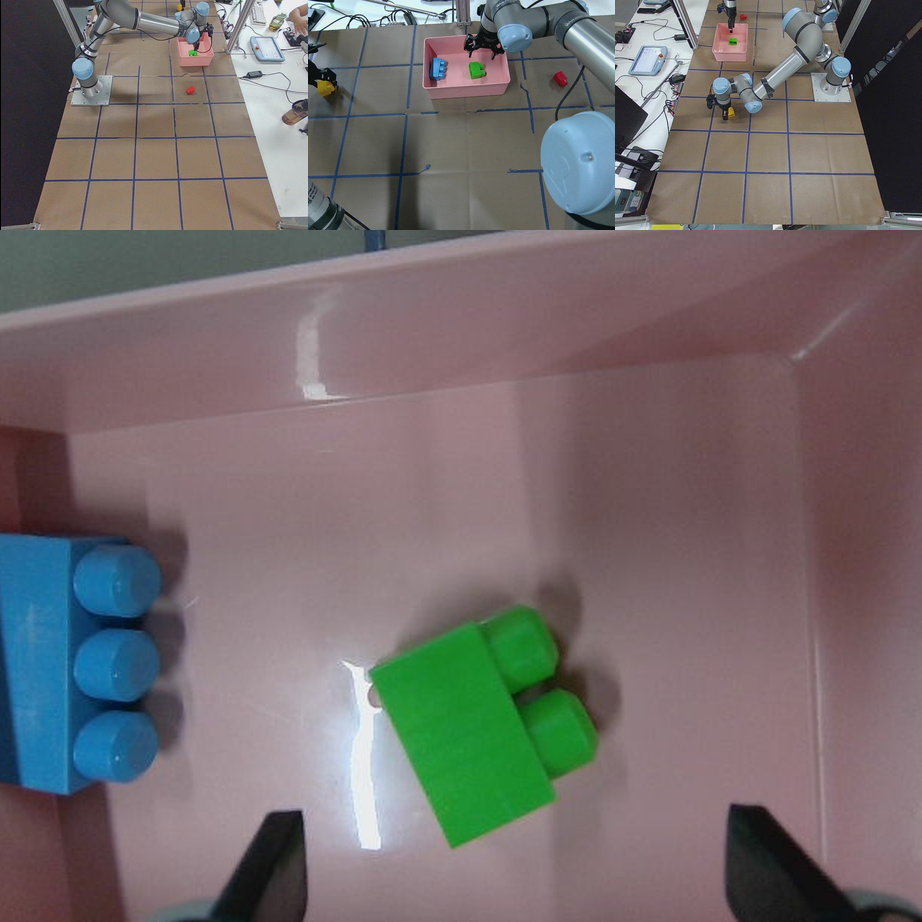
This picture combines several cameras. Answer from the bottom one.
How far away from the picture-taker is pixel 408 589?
26.1 cm

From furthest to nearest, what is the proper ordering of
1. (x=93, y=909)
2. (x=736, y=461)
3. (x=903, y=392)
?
(x=93, y=909), (x=736, y=461), (x=903, y=392)

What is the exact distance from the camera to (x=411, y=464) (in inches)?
10.12

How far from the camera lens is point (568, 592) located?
251mm

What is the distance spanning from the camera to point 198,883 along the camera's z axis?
28.8cm

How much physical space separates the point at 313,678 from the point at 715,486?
0.164 meters

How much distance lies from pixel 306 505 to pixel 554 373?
0.104 metres

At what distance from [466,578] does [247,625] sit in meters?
0.089

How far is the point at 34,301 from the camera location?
11.11 inches

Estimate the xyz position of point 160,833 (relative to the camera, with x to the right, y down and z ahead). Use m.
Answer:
(-0.124, 0.106, 0.289)

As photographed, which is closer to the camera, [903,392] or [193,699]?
[903,392]

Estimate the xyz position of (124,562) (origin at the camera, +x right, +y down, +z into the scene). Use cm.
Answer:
(-12.3, -0.5, 25.4)

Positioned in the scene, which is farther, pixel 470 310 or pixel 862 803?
pixel 862 803

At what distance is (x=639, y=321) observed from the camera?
197 mm

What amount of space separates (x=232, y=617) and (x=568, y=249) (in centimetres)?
19.0

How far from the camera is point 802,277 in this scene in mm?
171

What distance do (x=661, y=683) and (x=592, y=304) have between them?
13.2 centimetres

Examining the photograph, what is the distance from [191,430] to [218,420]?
12mm

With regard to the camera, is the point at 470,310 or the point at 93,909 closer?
the point at 470,310

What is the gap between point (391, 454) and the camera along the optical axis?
25.8 cm

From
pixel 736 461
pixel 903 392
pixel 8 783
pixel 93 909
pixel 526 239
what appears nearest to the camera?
pixel 526 239

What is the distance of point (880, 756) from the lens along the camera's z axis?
0.195m

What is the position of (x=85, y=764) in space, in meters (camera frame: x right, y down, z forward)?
(-0.139, 0.069, 0.257)
